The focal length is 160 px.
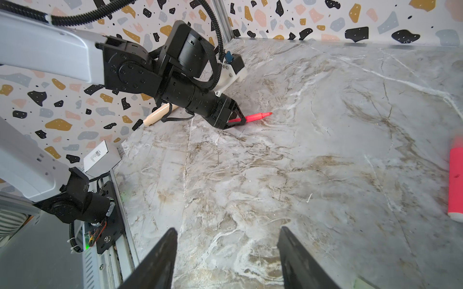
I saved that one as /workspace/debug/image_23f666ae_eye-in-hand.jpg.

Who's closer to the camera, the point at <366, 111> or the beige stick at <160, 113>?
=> the point at <366, 111>
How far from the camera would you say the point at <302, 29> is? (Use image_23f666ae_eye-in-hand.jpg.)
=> ~538 millimeters
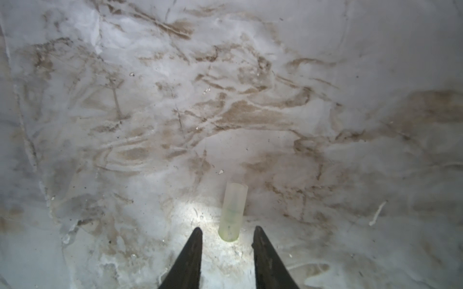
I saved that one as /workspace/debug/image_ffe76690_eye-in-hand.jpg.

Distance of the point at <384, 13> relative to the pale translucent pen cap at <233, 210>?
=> ~163 millimeters
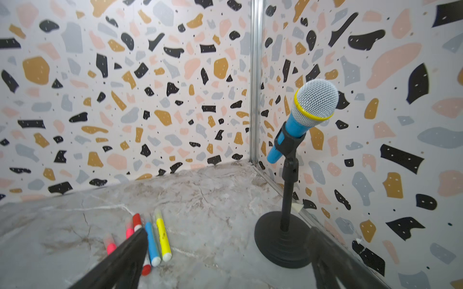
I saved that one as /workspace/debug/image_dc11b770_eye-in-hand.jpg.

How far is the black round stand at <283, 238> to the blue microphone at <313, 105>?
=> ~236 millimeters
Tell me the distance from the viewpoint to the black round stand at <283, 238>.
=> ~304 millimeters
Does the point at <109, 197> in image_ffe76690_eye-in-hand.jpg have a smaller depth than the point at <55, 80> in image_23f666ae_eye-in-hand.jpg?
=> yes
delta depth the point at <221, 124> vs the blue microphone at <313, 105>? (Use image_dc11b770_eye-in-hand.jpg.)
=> ~436 millimeters
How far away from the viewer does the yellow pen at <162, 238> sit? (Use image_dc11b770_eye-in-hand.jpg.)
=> ~316 millimeters
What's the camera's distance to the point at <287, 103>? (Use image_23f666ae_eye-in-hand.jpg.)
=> ~406 millimeters
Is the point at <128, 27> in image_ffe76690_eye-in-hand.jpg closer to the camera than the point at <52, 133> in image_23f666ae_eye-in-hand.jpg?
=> yes
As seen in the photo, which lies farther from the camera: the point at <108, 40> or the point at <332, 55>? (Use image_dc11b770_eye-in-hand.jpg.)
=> the point at <108, 40>
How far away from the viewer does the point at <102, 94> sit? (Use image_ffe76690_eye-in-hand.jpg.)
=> ~135 millimeters
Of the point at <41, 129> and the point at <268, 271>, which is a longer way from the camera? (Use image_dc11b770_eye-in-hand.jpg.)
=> the point at <41, 129>
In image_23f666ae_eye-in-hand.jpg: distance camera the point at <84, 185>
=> ~377 millimeters
